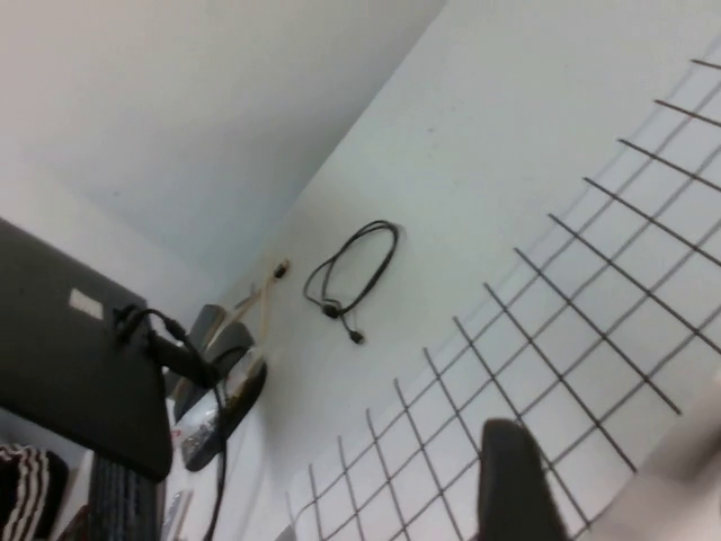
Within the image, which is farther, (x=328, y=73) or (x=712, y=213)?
(x=328, y=73)

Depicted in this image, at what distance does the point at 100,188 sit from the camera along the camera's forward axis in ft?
3.372

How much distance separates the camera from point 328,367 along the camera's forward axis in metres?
0.744

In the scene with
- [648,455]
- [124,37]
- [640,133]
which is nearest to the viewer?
[648,455]

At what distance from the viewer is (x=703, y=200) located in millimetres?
463

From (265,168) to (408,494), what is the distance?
0.694 meters

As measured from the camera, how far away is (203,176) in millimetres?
1068

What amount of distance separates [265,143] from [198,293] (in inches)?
10.87

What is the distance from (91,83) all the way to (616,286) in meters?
0.786

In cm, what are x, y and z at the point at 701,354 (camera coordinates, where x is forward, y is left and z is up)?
(40.1, -20.0, -4.0)

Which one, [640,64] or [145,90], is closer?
[640,64]

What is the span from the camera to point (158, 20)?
955 millimetres

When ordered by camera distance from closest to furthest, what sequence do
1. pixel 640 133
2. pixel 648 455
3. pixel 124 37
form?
pixel 648 455 → pixel 640 133 → pixel 124 37

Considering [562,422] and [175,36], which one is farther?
[175,36]

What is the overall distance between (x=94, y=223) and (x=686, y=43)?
833 millimetres

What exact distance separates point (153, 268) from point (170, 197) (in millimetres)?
124

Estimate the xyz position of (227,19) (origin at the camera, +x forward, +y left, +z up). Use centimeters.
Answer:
(98.2, 18.7, 37.9)

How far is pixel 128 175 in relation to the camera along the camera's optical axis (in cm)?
103.2

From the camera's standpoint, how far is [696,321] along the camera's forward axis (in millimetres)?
415

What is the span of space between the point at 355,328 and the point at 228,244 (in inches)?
17.94

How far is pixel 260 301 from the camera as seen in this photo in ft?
3.311

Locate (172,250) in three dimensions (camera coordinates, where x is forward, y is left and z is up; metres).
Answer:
(1.105, 0.298, 0.056)

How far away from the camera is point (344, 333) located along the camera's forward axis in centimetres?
75.8
